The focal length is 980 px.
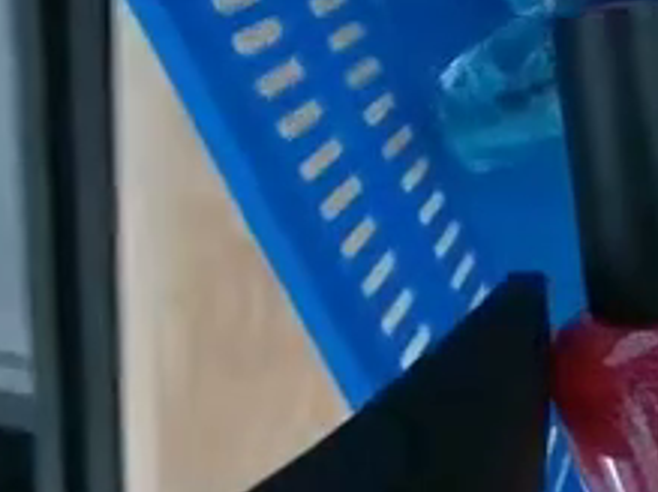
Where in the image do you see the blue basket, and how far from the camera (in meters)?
(265,64), 0.155 meters

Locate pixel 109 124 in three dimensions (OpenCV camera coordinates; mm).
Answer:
(-43, -25, 214)

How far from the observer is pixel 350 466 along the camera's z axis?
2.67 inches

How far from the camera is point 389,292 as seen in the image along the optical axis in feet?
0.54

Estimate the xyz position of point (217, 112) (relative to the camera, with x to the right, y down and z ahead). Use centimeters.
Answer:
(-1.4, -1.9, 14.1)

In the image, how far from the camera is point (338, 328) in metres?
0.15

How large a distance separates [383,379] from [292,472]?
8.5 centimetres

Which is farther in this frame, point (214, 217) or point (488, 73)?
point (214, 217)

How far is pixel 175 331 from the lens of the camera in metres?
0.23

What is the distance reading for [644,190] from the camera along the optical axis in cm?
8.2

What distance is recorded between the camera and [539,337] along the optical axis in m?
0.09

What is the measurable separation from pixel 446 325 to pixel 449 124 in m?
0.04

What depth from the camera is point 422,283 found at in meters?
0.17

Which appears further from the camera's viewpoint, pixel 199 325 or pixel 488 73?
pixel 199 325

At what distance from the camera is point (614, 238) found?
8.5 centimetres

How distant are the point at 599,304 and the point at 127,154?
146mm

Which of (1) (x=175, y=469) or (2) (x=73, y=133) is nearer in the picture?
(2) (x=73, y=133)

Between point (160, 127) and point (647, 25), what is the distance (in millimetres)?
143
